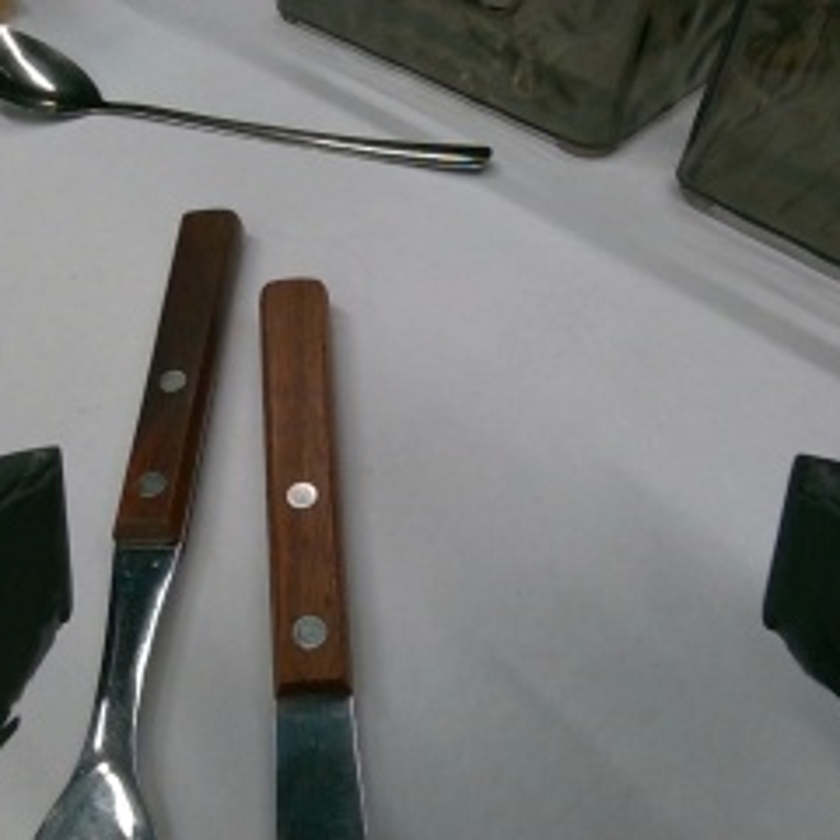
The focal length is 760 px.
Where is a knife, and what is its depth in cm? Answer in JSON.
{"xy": [320, 796], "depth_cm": 11.6}
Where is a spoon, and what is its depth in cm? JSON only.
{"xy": [15, 68], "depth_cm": 24.9}
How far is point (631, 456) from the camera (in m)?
0.15
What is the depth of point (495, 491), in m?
0.15
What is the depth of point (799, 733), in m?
0.12
